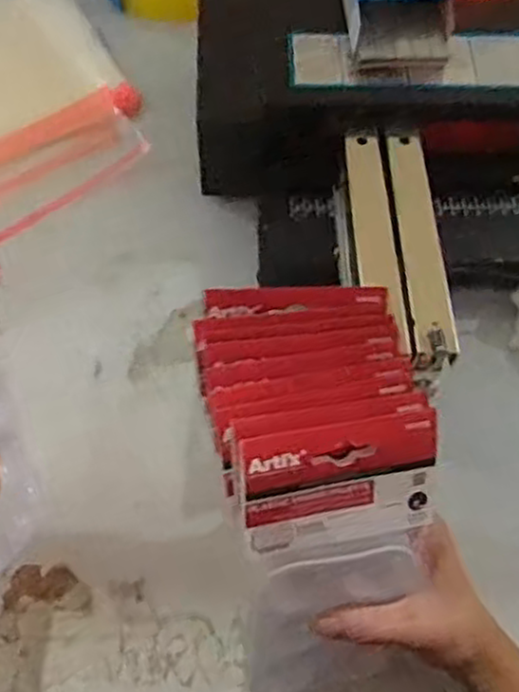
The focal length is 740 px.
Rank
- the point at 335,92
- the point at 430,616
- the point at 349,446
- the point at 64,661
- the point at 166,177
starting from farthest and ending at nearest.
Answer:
1. the point at 166,177
2. the point at 335,92
3. the point at 64,661
4. the point at 430,616
5. the point at 349,446

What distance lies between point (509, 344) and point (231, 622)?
0.285 meters

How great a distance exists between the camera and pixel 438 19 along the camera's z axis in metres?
0.529

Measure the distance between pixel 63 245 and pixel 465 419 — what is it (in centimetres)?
32.9

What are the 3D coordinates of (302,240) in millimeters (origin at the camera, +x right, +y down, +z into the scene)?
(32, -80, 556)

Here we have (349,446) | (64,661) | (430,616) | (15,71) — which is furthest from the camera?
(15,71)

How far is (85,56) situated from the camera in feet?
2.237

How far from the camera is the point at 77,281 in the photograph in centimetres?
57.2

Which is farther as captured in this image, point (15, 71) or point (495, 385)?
point (15, 71)

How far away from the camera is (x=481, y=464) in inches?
20.43

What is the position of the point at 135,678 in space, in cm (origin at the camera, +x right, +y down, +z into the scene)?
(-7.7, 20.5, 47.2)

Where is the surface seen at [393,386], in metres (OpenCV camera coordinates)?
(0.066, 0.020, 0.367)

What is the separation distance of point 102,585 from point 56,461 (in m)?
0.093

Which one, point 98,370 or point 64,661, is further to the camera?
point 98,370

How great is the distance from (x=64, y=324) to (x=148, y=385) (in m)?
0.080

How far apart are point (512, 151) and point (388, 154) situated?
0.114 m

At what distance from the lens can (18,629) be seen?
0.477 m

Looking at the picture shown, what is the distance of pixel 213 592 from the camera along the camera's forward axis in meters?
0.491

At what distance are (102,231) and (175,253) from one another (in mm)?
59

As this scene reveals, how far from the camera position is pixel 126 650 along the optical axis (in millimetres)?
479

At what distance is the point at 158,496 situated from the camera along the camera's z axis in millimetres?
516

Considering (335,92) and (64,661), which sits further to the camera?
(335,92)

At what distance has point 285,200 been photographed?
22.14 inches
